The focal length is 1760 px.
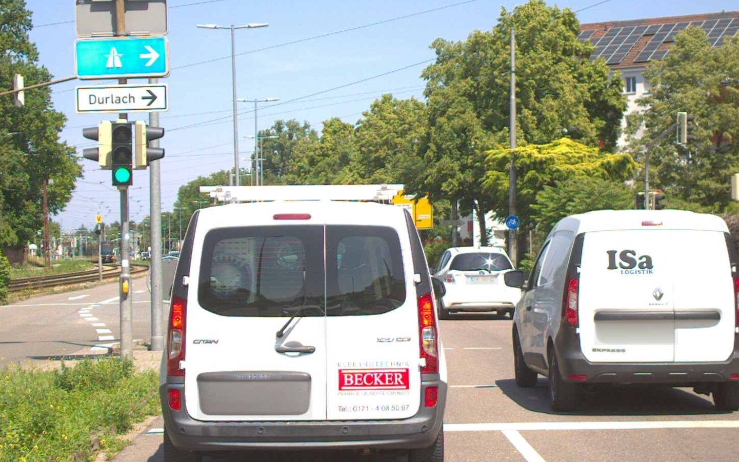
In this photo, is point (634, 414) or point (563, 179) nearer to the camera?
point (634, 414)

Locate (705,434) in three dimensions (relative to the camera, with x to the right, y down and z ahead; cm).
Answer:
(265, 159, 1387)

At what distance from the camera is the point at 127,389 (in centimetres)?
1552

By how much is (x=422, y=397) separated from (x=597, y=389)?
17.4 feet

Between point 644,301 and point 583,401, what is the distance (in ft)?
3.45

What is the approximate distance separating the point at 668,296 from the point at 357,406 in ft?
17.5

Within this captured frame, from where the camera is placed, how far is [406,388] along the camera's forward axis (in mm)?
10211

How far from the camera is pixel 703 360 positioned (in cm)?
1478

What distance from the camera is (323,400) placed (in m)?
10.1

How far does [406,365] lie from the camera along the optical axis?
10.2 metres

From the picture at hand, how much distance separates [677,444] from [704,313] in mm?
1784

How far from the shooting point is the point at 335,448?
1013 cm

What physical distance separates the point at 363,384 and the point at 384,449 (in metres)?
0.40

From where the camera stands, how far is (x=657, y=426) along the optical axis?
14490 mm

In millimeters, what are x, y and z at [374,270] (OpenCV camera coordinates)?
(30, 232, 10365)

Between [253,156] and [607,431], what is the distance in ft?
143

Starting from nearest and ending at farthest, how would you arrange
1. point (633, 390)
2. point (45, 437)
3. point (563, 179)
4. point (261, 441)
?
point (261, 441)
point (45, 437)
point (633, 390)
point (563, 179)

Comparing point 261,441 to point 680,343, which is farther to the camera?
point 680,343

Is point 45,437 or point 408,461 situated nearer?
point 408,461

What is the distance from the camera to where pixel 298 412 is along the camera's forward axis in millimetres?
10258

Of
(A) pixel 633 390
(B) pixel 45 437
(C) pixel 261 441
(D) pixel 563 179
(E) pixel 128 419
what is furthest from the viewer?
(D) pixel 563 179

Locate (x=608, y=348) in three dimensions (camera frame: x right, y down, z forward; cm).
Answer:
(202, 98, 1481)

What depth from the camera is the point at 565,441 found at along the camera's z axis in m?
13.4
